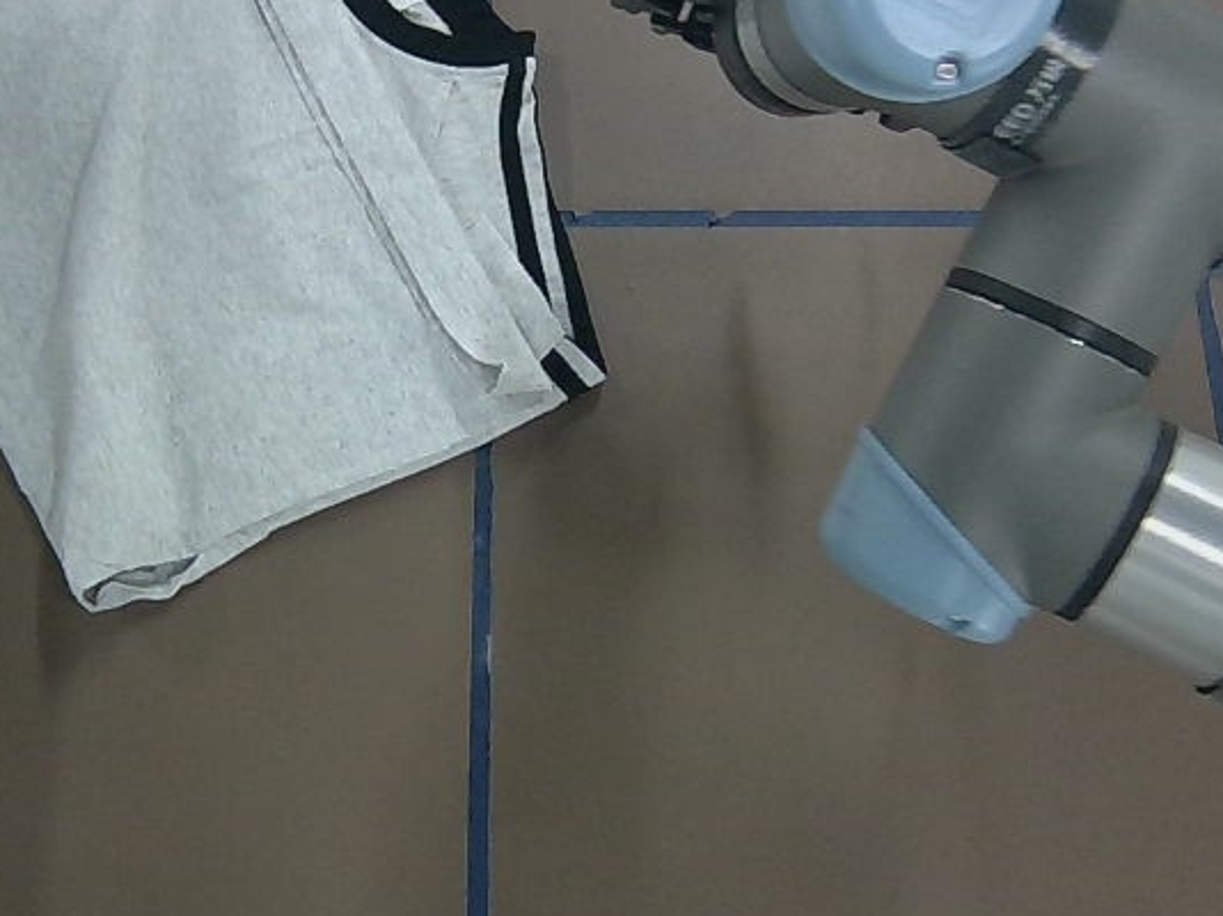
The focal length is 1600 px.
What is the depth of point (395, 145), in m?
0.89
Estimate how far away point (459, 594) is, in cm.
82.1
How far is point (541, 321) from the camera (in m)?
0.85
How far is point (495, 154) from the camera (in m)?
0.90
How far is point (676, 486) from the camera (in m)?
0.84
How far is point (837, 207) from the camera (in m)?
0.90
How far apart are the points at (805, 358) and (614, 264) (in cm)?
11.6
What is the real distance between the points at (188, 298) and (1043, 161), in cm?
49.2
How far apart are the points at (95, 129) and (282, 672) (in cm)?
32.6
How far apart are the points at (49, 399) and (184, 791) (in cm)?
21.7
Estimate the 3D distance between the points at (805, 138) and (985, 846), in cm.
40.0
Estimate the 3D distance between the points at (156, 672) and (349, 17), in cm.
38.9
